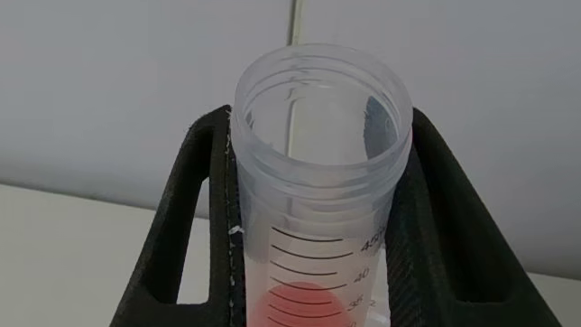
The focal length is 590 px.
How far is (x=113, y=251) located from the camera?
31.8cm

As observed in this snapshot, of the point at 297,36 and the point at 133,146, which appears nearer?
the point at 297,36

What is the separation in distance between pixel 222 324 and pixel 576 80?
0.251m

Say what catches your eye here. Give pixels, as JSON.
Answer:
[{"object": "clear graduated tube", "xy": [315, 212]}]

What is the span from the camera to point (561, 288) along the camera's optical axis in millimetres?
328

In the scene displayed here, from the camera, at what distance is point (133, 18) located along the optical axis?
285 mm

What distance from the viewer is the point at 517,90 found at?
0.285 metres

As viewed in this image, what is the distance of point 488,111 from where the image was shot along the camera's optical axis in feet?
0.964

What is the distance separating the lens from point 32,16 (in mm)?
292

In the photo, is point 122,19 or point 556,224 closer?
point 122,19

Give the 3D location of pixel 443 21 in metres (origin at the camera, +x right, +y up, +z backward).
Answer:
(0.069, 0.065, -0.269)

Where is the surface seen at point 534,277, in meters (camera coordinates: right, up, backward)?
(0.137, -0.064, -0.339)

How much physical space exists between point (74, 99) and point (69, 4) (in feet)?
0.187

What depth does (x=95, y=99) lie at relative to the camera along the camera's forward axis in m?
0.318

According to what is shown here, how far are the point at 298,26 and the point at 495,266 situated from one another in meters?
0.205

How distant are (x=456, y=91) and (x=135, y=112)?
169mm

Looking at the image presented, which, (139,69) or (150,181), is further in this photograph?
(150,181)

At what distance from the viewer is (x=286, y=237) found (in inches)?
4.34
